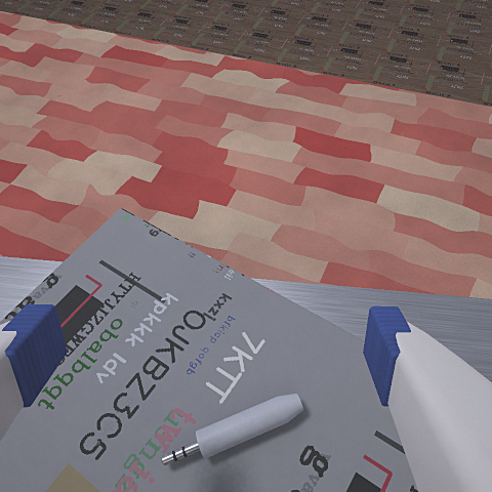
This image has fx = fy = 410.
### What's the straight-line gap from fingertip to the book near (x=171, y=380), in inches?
Around 3.1 inches to the book near (x=171, y=380).

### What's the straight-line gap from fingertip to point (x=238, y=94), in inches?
Around 10.1 inches to point (x=238, y=94).

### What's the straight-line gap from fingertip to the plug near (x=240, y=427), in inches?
Around 2.5 inches to the plug near (x=240, y=427).

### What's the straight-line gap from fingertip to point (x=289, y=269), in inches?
Around 5.1 inches to point (x=289, y=269).

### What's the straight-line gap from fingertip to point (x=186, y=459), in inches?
Around 3.1 inches to point (x=186, y=459).

